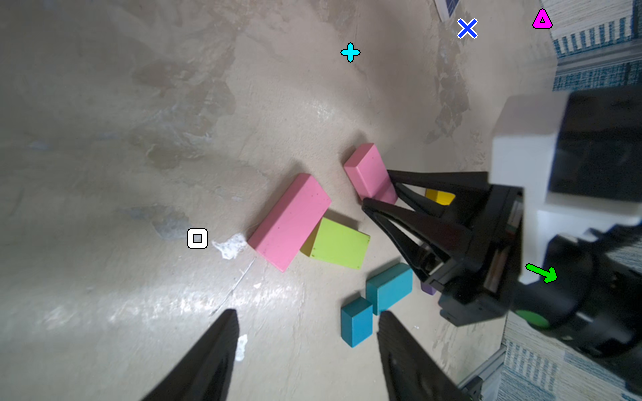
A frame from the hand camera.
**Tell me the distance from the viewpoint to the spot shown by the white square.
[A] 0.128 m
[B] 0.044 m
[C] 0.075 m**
A

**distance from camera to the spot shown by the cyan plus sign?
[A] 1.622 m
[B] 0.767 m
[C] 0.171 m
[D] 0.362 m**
C

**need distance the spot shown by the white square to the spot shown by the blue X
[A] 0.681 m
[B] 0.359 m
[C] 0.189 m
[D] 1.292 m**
B

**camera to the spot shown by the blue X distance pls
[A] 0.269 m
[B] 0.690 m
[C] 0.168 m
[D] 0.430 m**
A

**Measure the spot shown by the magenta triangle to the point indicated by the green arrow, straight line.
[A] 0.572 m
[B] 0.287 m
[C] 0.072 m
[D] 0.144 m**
A

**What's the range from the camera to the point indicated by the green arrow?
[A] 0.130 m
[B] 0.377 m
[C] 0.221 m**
A

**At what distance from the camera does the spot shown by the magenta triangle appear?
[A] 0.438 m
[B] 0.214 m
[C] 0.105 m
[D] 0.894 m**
A

